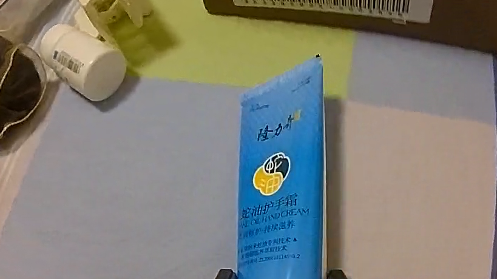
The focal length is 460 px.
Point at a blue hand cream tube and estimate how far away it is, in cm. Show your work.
Location: (281, 190)
Edge pixels: (237, 207), (324, 209)
Span in the image = sqrt((324 - 237)^2 + (209 - 207)^2) = 87 px
Real span: about 2.9 cm
Depth = focal length * real span / span in the image = 460 * 2.9 / 87 = 15.3 cm
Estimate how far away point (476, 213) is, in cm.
17.5
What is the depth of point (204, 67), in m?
0.21
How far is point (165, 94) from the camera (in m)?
0.21
